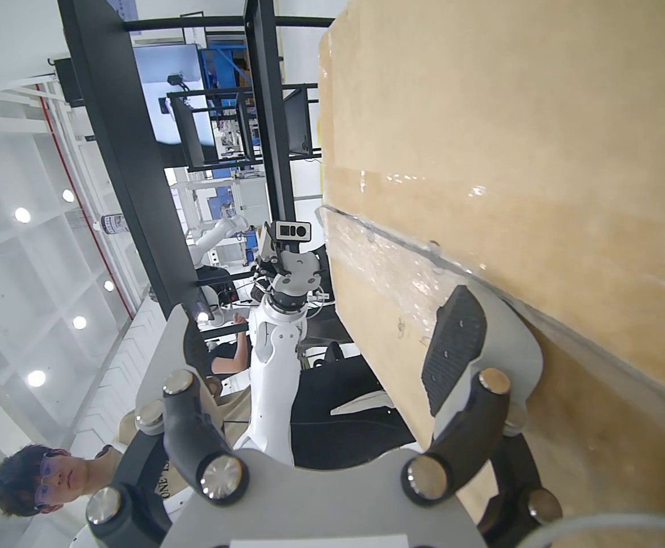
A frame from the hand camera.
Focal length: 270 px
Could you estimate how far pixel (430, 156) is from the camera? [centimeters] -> 12.2 centimeters.
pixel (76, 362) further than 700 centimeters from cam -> No.
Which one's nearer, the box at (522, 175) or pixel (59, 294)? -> The box at (522, 175).
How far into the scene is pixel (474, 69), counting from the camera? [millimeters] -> 91 millimeters.
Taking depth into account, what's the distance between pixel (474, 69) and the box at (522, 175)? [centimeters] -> 4.2 centimeters.
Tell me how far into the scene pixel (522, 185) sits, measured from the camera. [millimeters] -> 83 millimeters.
